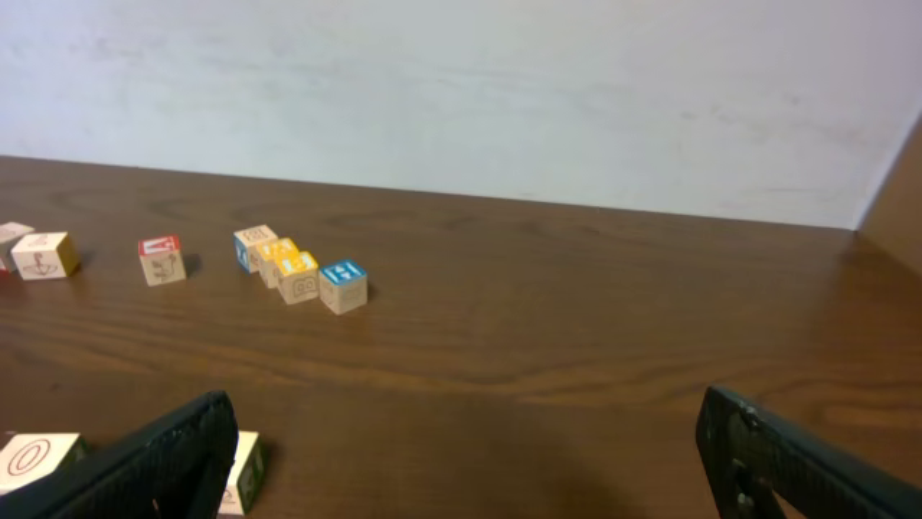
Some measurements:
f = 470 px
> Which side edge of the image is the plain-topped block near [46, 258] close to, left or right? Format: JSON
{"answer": "left"}
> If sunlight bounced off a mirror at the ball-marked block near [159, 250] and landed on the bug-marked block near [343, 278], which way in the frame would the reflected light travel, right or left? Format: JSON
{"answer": "right"}
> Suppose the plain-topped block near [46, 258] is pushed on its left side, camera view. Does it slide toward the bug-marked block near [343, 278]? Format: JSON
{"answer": "yes"}
